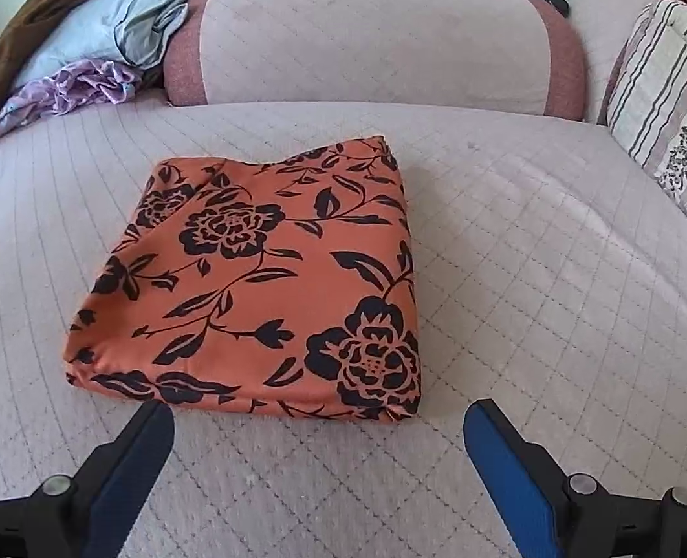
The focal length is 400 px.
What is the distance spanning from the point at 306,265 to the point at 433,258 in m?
0.139

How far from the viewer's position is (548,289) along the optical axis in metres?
0.336

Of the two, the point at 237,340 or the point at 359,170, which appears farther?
the point at 359,170

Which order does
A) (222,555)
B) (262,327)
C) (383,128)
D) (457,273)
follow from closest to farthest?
(222,555) < (262,327) < (457,273) < (383,128)

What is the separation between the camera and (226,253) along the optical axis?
0.285 m

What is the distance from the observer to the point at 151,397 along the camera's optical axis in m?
0.235

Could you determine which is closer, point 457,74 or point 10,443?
point 10,443

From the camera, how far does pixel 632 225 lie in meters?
0.417

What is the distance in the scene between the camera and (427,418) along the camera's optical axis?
0.249 m

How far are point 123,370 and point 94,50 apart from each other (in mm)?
657

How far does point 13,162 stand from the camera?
0.486 metres

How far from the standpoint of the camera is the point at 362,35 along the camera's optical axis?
2.007 feet

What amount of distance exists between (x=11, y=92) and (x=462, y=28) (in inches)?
36.91

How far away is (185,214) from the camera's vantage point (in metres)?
0.313

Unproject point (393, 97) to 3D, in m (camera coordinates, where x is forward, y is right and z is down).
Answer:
(0.671, 0.096, -0.330)

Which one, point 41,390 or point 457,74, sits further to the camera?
point 457,74

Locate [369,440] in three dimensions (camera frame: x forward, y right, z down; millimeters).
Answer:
(238, 18, 102)

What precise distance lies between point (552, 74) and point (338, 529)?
871mm

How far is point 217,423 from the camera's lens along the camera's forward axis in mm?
239

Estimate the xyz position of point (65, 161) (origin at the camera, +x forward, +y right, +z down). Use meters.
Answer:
(0.486, -0.428, -0.187)

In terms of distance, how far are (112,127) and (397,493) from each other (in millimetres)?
679

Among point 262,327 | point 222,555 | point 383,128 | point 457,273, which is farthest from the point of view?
point 383,128

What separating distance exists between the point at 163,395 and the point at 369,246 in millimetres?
175
